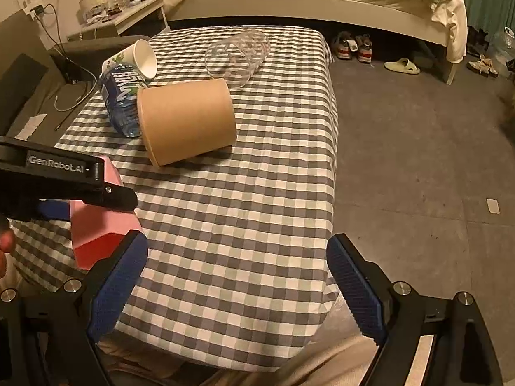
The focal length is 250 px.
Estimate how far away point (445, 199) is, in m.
0.732
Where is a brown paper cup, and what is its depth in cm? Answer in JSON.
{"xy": [188, 119], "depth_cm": 22.7}
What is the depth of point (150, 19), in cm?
126.0
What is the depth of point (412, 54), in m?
1.267
